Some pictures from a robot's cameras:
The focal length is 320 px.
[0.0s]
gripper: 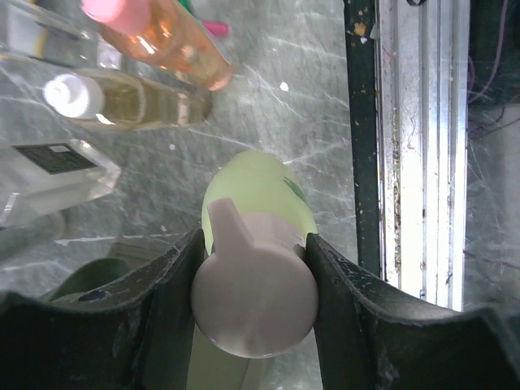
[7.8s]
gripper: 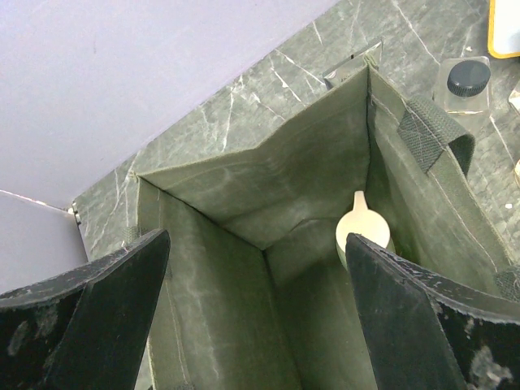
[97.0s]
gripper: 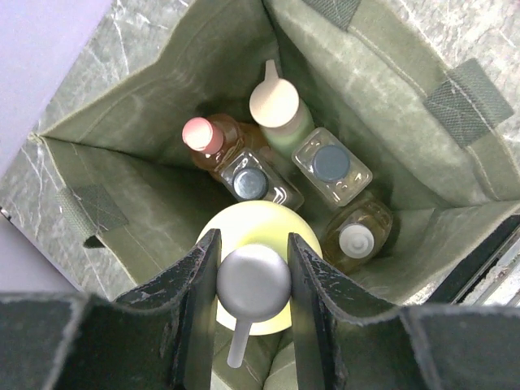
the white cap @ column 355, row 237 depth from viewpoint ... 0.273 m
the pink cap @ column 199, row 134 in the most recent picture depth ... 0.295 m
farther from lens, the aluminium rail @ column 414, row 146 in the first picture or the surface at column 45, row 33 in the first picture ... the aluminium rail @ column 414, row 146 in the first picture
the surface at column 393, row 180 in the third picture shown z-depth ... 0.352 m
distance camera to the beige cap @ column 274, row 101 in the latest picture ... 0.302 m
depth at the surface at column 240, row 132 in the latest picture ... 0.335 m
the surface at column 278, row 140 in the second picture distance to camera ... 0.243 m
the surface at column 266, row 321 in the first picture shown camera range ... 0.114 m
